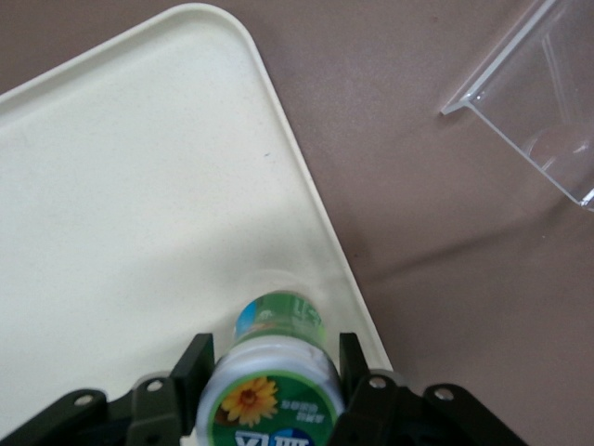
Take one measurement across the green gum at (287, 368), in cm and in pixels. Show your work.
Actual span ≈ 4.2 cm
Edges: (215, 368), (335, 368)
Span in pixels = 335 - 215 = 120 px
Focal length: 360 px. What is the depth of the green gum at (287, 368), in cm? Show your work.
Depth = focal length · actual span / span in pixels = 360 · 4.2 / 120 = 12.6 cm
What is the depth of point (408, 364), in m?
0.21
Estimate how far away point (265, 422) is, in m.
0.12
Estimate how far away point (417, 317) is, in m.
0.21
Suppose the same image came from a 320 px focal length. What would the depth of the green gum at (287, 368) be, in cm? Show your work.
Depth = focal length · actual span / span in pixels = 320 · 4.2 / 120 = 11.2 cm
